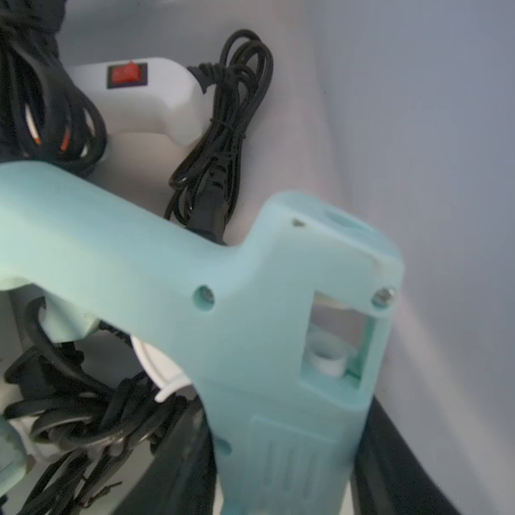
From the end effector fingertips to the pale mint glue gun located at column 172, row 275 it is 2.4 inches.
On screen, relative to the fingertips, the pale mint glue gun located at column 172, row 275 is higher.
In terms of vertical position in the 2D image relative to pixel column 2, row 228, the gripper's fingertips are further down.
